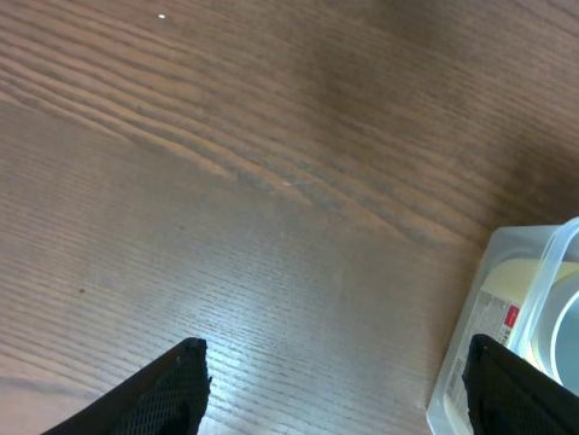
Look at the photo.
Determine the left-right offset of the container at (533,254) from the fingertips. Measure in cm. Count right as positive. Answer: 12.0
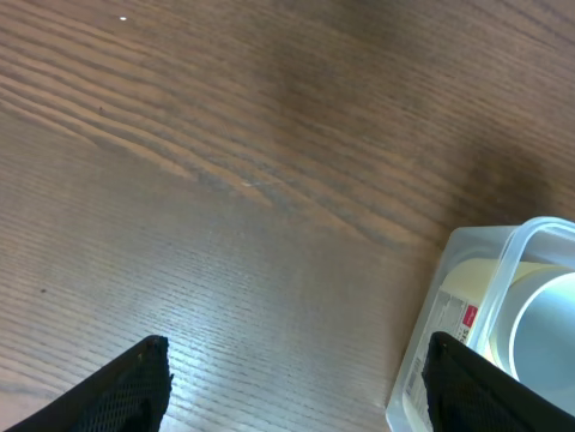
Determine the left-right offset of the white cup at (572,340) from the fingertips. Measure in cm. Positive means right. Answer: 17.2
